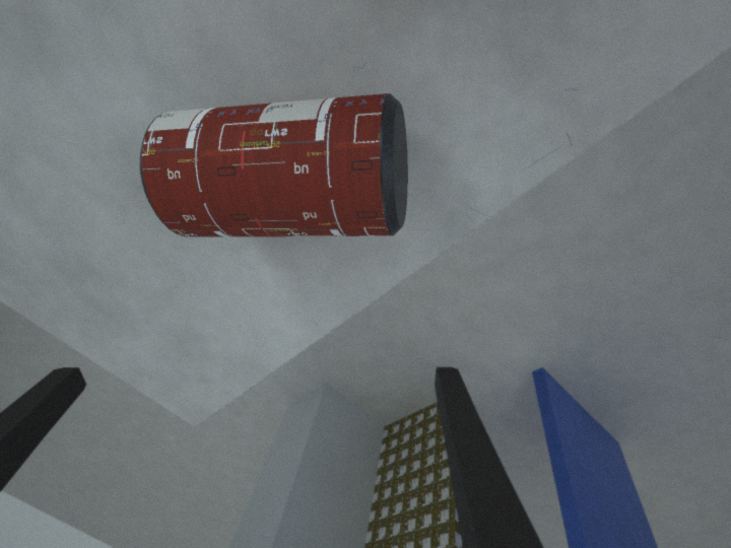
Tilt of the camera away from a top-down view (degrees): 36 degrees
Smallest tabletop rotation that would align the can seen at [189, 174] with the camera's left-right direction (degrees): 6 degrees
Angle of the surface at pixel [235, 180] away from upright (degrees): 76 degrees
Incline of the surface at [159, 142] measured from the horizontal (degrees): 47 degrees
